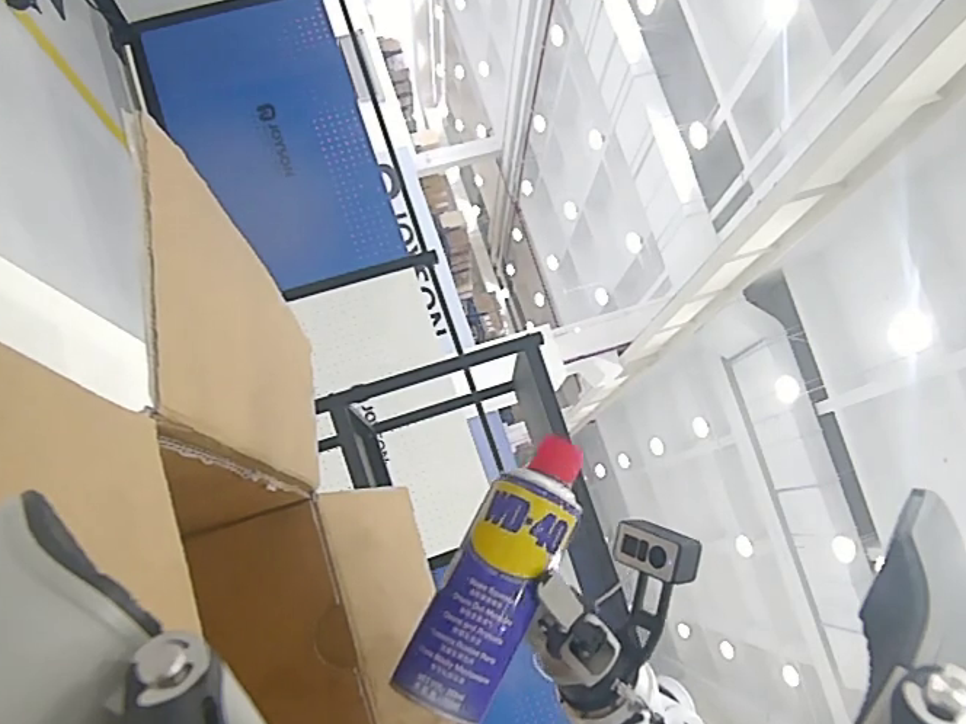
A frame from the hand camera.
Let me know the length of the can at <485, 598>. (Unit: meters) about 0.197 m
For a two-finger grasp, how wide is the can at <485, 598>, in meters? about 0.055 m
